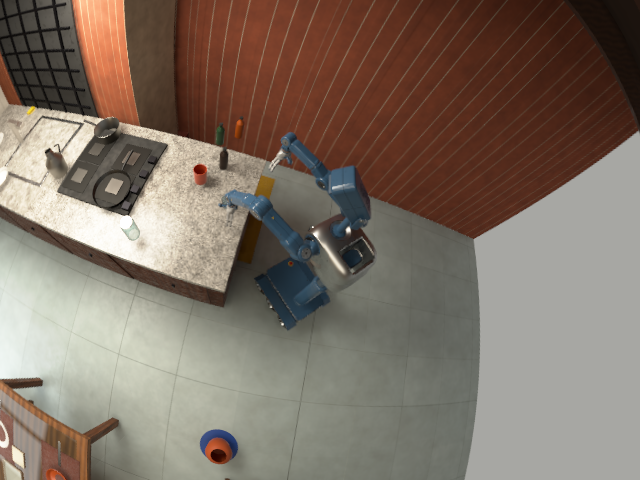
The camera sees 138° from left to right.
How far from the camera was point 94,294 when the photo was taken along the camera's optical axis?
1.919 metres

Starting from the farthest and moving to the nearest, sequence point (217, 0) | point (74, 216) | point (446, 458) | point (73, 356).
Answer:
point (446, 458)
point (73, 356)
point (217, 0)
point (74, 216)

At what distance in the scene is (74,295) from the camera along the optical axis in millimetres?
1818

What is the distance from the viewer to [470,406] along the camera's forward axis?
2.783m

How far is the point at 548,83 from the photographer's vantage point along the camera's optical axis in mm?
1476

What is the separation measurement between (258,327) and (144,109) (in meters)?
2.271

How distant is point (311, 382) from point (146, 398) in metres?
1.607

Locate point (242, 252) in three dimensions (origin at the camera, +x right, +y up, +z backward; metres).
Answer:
(-0.786, -0.127, -2.627)

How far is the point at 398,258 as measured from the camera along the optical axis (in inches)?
129.67

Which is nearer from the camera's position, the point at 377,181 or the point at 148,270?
the point at 148,270

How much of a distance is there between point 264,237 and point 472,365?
3.290 m

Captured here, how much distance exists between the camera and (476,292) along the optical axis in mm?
3584

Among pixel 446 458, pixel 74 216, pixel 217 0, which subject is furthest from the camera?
pixel 446 458

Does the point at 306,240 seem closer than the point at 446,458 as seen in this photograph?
Yes

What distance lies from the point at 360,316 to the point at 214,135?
2705 mm

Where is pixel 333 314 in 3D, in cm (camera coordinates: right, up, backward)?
(14.1, -78.0, -271.7)

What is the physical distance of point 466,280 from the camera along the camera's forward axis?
3.596 meters

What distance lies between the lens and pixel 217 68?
2045 mm

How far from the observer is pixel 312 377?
2.379 metres

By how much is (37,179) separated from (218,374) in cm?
237.4

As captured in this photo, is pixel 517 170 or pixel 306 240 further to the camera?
pixel 517 170

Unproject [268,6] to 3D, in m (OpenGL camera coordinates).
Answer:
(-0.402, 1.822, -1.490)

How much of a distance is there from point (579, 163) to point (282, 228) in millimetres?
3548
